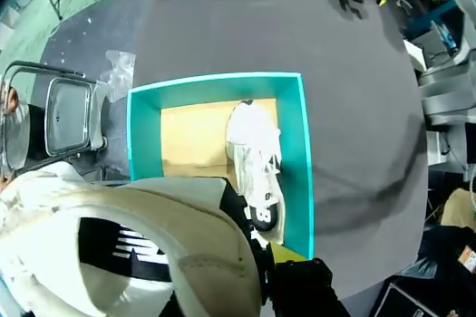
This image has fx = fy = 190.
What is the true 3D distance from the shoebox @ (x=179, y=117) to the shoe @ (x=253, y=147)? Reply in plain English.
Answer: It comes to 19.3cm.
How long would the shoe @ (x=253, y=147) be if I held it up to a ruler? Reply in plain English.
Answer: Around 26.0cm long.
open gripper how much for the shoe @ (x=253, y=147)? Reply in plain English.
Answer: My estimate is 8.0cm.
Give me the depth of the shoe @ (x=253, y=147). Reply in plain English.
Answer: About 34.0cm.
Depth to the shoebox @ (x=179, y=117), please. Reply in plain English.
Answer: It's roughly 38.8cm from the lens.
